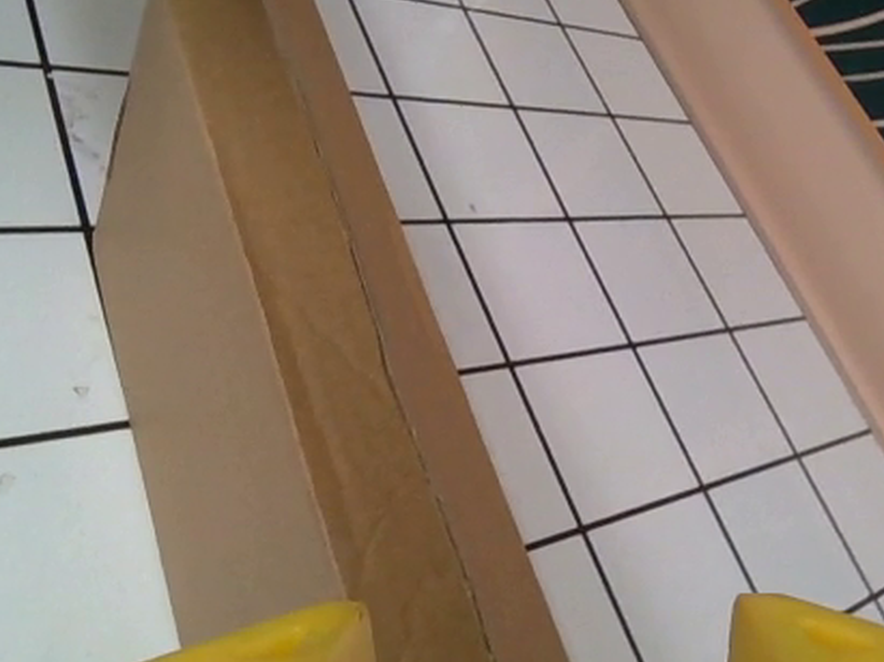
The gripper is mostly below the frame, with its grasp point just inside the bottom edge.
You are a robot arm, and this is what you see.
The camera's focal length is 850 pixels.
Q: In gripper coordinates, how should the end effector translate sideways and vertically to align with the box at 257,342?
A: left by 7.7 cm, down by 3.4 cm
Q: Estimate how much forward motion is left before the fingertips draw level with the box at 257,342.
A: about 13.6 cm
